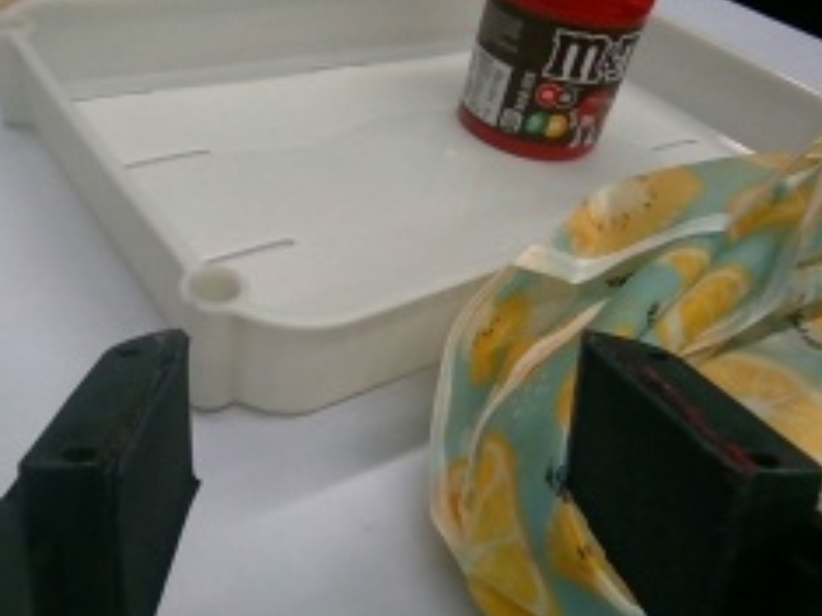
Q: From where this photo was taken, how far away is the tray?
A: 32.7 centimetres
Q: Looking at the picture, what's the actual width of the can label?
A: 5.9 centimetres
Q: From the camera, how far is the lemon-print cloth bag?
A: 18.0 centimetres
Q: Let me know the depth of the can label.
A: 30.3 centimetres
